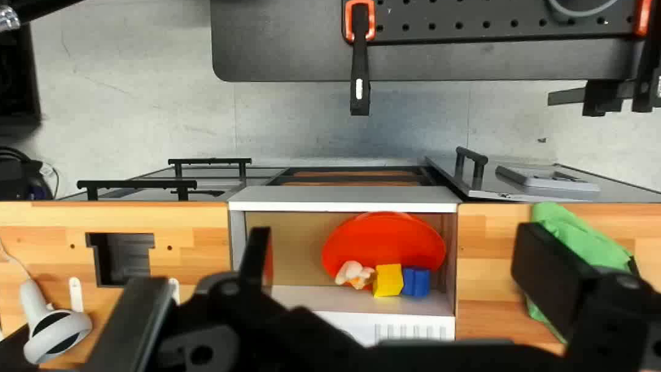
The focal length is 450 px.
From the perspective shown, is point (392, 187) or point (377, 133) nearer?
point (392, 187)

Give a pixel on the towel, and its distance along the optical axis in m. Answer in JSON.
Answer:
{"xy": [585, 241], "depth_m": 0.578}

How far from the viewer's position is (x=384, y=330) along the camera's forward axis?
658 mm

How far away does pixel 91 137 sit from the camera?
4.277ft

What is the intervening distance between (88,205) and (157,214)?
0.381ft

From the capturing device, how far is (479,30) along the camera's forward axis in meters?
0.449

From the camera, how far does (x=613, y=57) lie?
0.454m

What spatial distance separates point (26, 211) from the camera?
2.320 feet

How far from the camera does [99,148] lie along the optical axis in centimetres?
130.7

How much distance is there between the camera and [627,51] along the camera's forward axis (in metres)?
0.452

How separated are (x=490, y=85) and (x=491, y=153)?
0.172 meters

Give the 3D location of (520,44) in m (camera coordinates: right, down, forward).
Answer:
(0.192, -0.143, 0.461)

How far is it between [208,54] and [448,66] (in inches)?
35.62

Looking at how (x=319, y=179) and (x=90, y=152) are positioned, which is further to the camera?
(x=90, y=152)

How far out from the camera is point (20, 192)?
126.3 cm

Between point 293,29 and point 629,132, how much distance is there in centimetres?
101.1

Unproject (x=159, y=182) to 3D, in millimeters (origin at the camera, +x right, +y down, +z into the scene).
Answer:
(-289, -6, 749)

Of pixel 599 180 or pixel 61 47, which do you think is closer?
pixel 599 180
